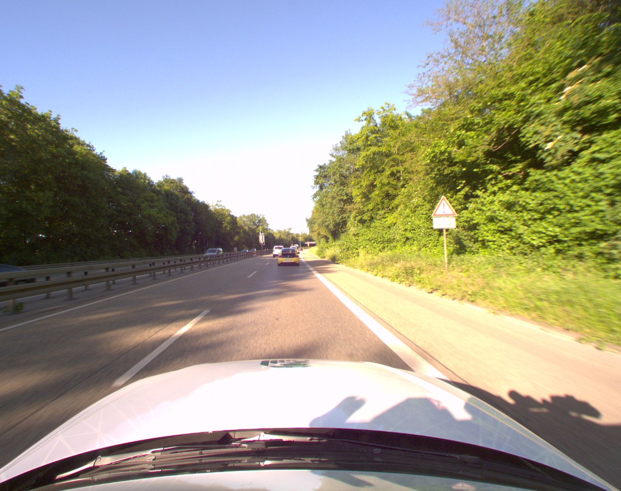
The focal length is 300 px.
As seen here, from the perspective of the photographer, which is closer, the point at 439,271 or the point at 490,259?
the point at 439,271

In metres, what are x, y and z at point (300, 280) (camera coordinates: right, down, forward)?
(-0.54, 1.56, 13.46)

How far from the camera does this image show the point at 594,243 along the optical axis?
8869 mm

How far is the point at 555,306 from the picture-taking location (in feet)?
19.6

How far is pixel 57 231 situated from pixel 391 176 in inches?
1212

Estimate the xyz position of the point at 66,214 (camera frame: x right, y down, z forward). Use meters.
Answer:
(-22.75, -2.83, 25.49)

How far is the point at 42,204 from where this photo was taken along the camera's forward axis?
70.2 feet

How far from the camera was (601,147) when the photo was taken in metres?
8.65

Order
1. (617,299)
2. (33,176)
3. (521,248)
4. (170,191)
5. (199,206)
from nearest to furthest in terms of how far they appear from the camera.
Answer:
(617,299), (521,248), (33,176), (170,191), (199,206)

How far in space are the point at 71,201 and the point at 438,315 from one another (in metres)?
31.2

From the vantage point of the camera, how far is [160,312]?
6.74 m

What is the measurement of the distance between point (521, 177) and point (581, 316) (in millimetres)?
9202

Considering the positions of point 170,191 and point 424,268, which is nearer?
point 424,268

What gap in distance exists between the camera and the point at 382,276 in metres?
15.0

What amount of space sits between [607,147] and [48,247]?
36.3 metres

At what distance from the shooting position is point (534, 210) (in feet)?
34.5

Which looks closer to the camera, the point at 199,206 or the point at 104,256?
the point at 104,256

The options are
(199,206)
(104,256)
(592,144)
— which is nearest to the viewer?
(592,144)

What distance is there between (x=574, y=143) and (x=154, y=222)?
4411cm

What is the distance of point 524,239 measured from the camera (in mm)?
10885

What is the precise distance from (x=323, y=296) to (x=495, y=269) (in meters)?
5.23

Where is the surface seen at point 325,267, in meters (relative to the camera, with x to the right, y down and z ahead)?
(0.94, 1.55, 21.42)

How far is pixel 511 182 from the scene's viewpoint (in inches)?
519
